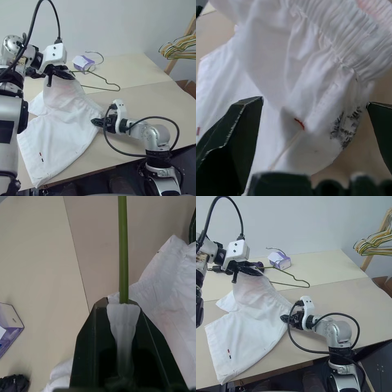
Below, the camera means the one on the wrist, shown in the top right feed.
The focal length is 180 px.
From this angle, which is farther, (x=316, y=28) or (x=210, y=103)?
(x=210, y=103)

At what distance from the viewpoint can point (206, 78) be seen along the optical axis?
12.69 inches

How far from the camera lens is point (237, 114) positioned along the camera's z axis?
0.234 feet

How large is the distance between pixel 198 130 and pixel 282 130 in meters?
0.21

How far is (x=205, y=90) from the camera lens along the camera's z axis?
0.31m

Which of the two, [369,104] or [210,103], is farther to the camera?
[210,103]

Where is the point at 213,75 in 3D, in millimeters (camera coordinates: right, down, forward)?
(-136, -39, 308)

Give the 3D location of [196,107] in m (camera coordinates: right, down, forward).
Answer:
(-0.158, 0.015, 0.297)

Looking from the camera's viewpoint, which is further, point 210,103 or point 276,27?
point 210,103

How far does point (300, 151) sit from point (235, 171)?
42mm

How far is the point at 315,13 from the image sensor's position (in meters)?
0.09

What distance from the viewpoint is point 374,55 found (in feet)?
0.25

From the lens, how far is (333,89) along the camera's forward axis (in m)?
0.08

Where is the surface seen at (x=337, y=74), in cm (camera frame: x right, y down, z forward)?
(2.0, -1.1, 8.3)

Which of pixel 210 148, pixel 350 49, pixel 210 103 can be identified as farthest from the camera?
pixel 210 103

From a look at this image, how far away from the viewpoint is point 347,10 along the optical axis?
3.01 inches

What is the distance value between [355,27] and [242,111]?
0.198 feet

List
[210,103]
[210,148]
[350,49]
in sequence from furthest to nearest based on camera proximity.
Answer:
[210,103]
[350,49]
[210,148]

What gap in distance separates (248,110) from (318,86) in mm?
34

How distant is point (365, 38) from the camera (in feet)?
0.25

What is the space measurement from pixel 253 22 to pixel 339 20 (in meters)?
0.05

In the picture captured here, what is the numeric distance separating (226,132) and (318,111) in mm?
42

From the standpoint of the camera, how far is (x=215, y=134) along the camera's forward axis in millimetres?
63
